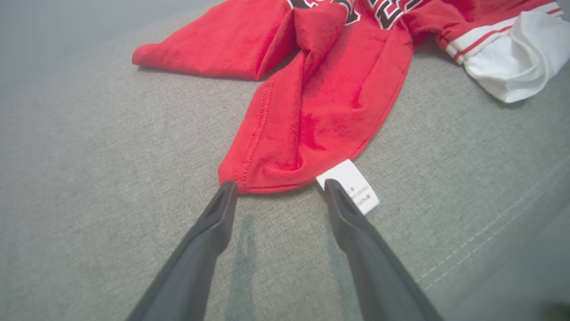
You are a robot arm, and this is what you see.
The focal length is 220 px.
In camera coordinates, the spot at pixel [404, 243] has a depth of 11.8 cm.
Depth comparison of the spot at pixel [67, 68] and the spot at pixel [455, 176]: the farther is the spot at pixel [67, 68].
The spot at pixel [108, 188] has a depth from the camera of 13.6 cm.
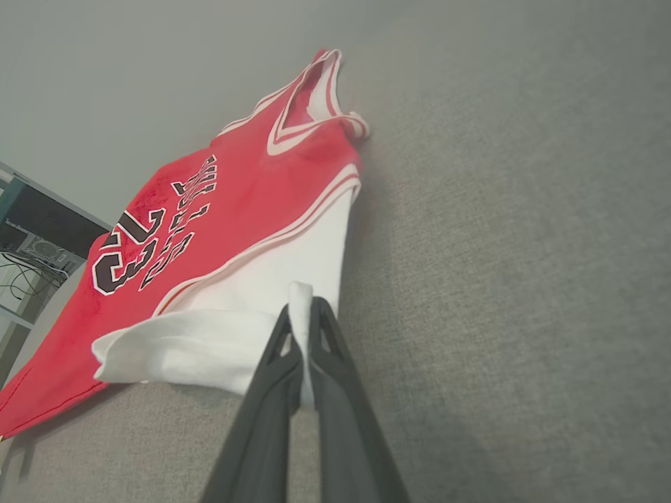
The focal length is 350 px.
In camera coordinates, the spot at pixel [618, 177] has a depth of 12.3 cm.
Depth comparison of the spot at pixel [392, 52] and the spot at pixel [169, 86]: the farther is the spot at pixel [169, 86].
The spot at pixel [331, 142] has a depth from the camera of 19.1 cm.
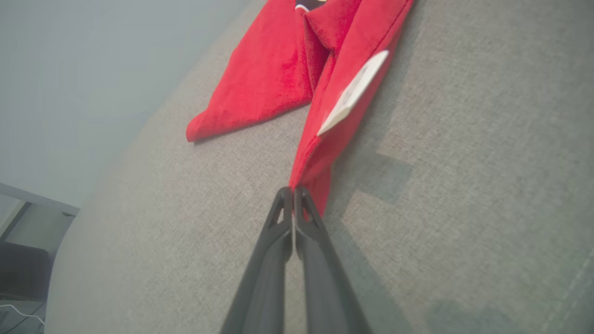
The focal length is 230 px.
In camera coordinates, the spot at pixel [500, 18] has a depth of 13.8 cm.
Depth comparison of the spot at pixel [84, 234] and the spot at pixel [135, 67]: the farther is the spot at pixel [135, 67].
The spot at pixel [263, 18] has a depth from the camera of 20.0 cm.
